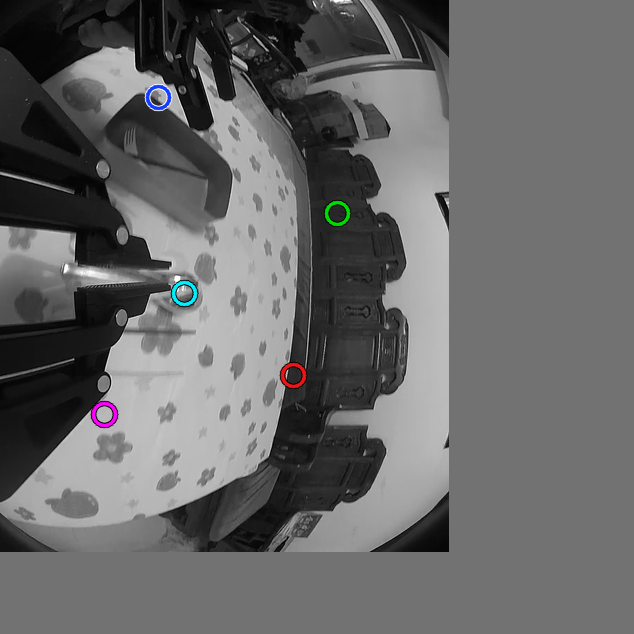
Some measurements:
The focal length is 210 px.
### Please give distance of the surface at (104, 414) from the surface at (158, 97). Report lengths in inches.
Approximately 19.8 inches

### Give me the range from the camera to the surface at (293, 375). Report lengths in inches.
Approximately 35.9 inches

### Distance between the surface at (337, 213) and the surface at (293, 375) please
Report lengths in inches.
Approximately 45.7 inches

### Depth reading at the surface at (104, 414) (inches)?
Approximately 7.3 inches

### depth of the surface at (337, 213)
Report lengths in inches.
Approximately 52.8 inches

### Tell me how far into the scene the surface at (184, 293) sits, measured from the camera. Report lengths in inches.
Approximately 10.5 inches

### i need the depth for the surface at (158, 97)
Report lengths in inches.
Approximately 11.0 inches

